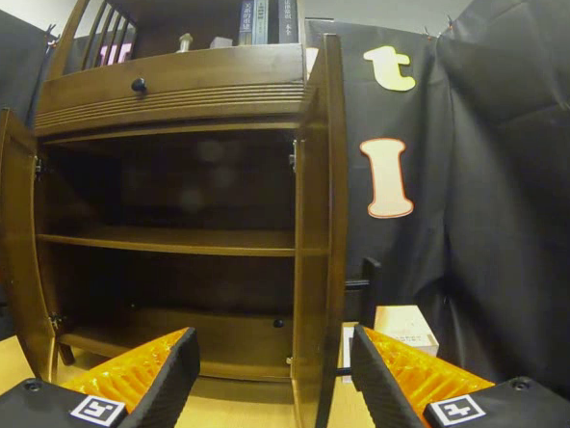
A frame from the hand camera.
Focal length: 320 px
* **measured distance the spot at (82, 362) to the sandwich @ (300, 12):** No sandwich in view
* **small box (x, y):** (407, 328)
